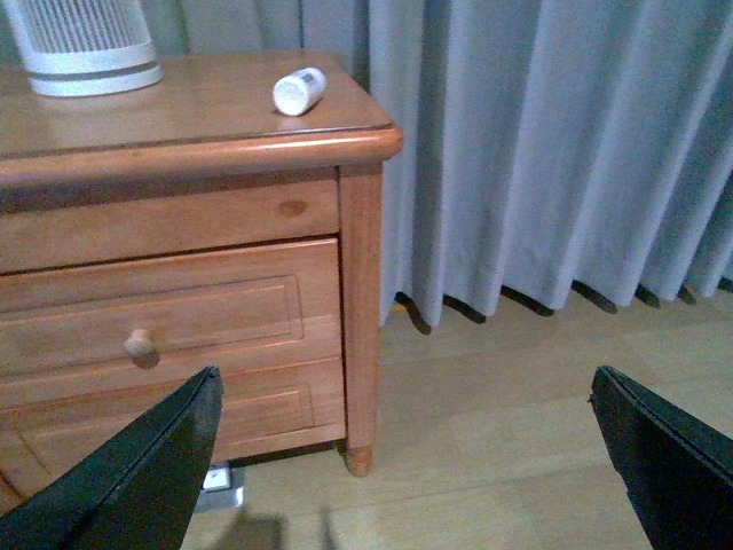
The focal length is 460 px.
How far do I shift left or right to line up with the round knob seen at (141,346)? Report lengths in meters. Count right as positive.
-0.216
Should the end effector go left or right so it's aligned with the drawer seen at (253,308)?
left
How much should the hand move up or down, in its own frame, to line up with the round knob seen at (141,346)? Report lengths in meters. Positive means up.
-0.192
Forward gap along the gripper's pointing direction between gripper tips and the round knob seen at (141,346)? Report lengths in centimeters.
25.4
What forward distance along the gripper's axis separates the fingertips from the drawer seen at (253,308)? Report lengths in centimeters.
28.8
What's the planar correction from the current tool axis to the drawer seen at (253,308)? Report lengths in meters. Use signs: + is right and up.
(-0.117, -0.173)
